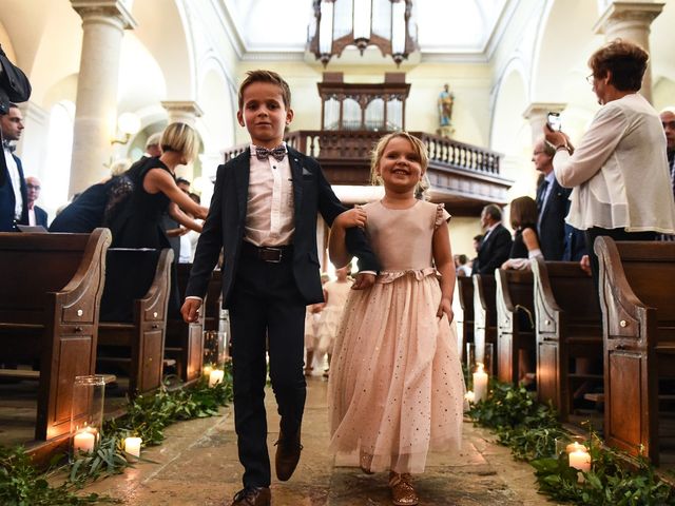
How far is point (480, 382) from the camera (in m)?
4.38
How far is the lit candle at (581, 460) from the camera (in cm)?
253.7
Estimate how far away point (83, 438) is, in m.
2.69
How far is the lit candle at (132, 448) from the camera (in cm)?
285.2
